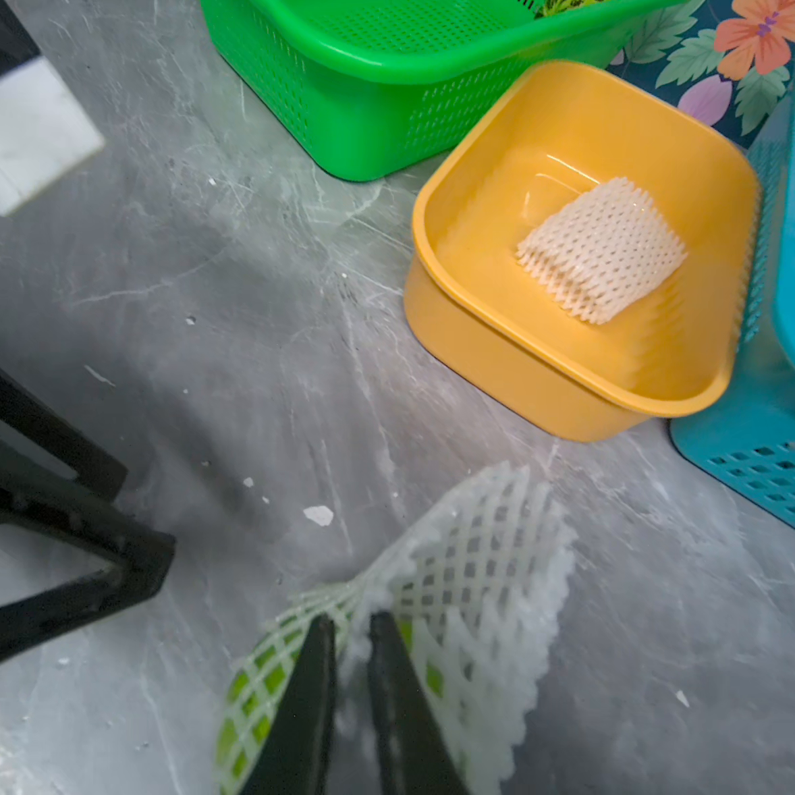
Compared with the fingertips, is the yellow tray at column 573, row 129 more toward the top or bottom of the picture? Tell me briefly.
The yellow tray at column 573, row 129 is nearer the top of the picture than the fingertips.
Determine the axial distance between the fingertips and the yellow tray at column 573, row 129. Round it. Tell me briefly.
Roughly 32 cm.
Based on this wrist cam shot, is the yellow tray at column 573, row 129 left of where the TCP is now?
nope
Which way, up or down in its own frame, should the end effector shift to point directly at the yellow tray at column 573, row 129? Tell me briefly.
You'd move up.
